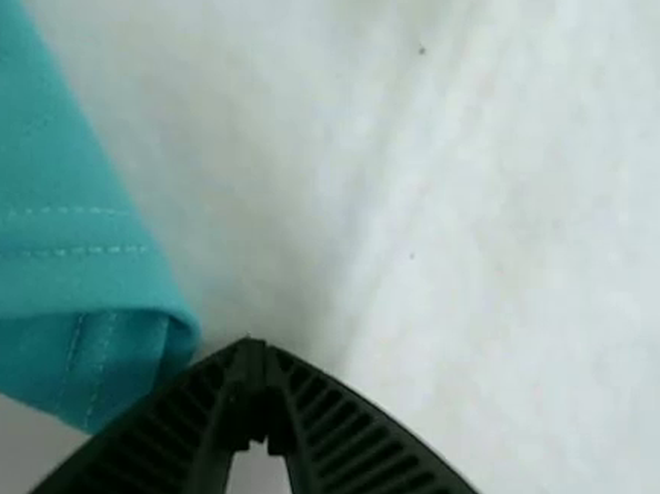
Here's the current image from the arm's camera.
Input: Camera-to-point at (172, 189) range? Answer in a sentence.
Output: The camera depth at the point at (172, 189) is 13.0 cm.
Input: Camera-to-point at (245, 171) range? Answer in a sentence.
Output: The camera depth at the point at (245, 171) is 12.8 cm.
Input: Camera-to-point at (72, 239) range? Answer in a sentence.
Output: The camera depth at the point at (72, 239) is 11.6 cm.
Input: Camera-to-point at (189, 450) range? Answer in a sentence.
Output: The camera depth at the point at (189, 450) is 9.7 cm.
Input: Camera-to-point at (342, 84) range? Answer in a sentence.
Output: The camera depth at the point at (342, 84) is 12.2 cm.
Input: Camera-to-point at (461, 129) range? Answer in a sentence.
Output: The camera depth at the point at (461, 129) is 12.7 cm.
Input: Please tell me the depth of the point at (522, 38) as seen from the camera. Answer in a sentence.
Output: The image puts the point at (522, 38) at a depth of 12.4 cm.
Input: Distance, the point at (342, 84) to the point at (522, 38)? Answer in a sentence.
Output: Taking depth into account, the point at (342, 84) and the point at (522, 38) are 3.3 cm apart.
